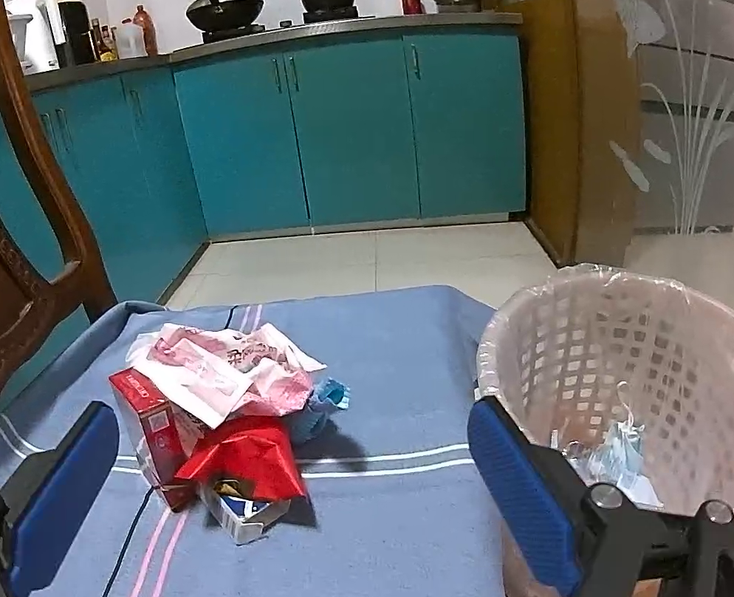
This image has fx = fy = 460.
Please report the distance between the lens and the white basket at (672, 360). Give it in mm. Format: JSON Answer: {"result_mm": 373}
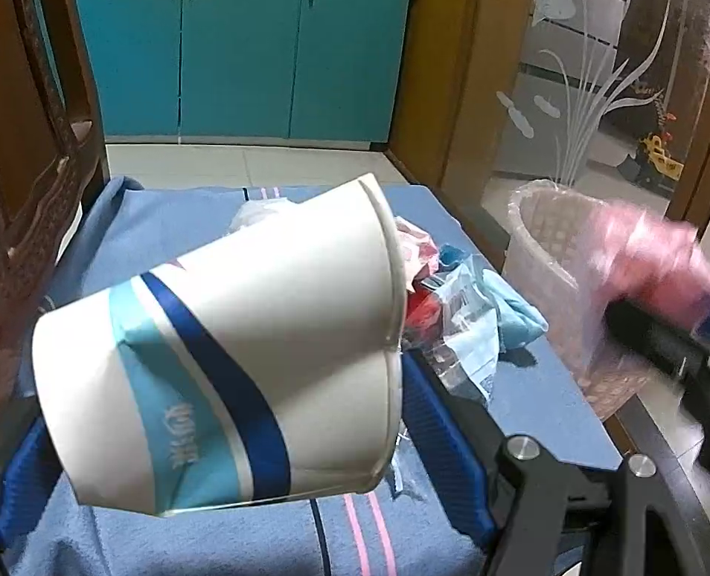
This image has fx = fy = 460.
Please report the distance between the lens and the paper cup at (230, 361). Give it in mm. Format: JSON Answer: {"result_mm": 83}
